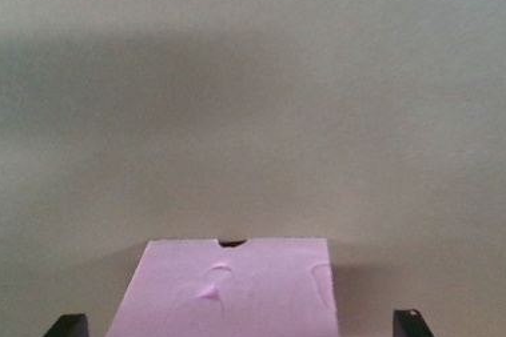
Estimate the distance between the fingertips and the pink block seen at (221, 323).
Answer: roughly 3.1 centimeters
